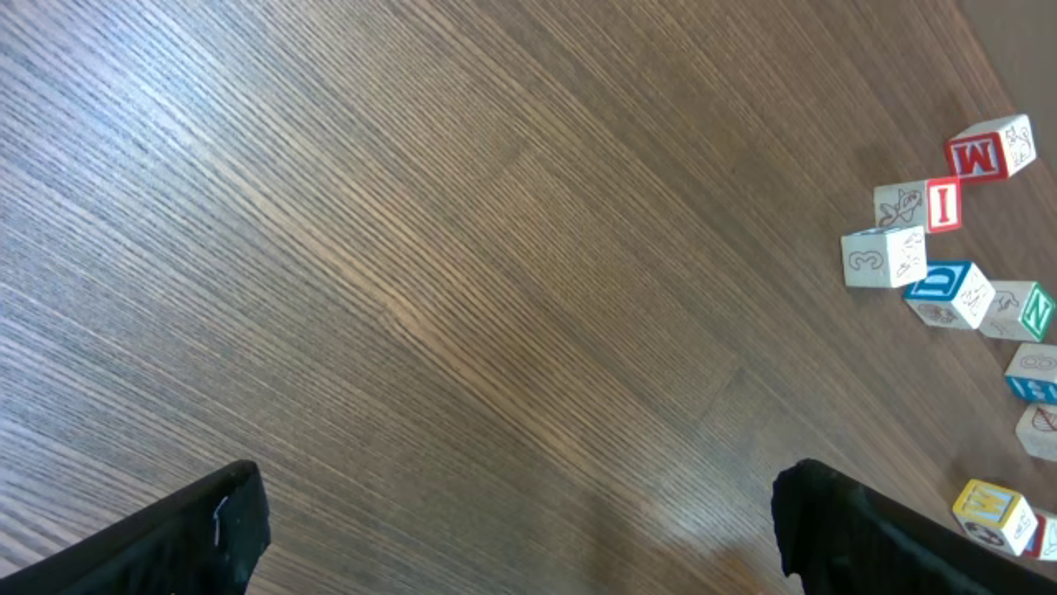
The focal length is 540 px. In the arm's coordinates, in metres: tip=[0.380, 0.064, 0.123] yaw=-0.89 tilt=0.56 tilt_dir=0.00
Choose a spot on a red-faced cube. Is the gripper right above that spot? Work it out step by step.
Red-faced cube: pixel (993, 149)
Going straight down, the gripper lands at: (405, 368)
Error right in the picture ≈ 0.347 m
Error up in the picture ≈ 0.120 m
Picture right, in the arm's axes = (cos(yaw), sin(yaw)) = (cos(-0.89), sin(-0.89)) = (0.629, -0.777)
Picture up, in the arm's axes = (-sin(yaw), cos(yaw)) = (0.777, 0.629)
Move = error right * picture right + error up * picture up = 0.347 * (0.629, -0.777) + 0.120 * (0.777, 0.629) = (0.312, -0.194) m
Goal = tip + move = (0.380, 0.064) + (0.312, -0.194) = (0.692, -0.130) m
Distance to move = sqrt(0.312^2 + (-0.194)^2) = 0.367 m
Lined up (within 0.02 m)? 0.367 >= 0.02, so no
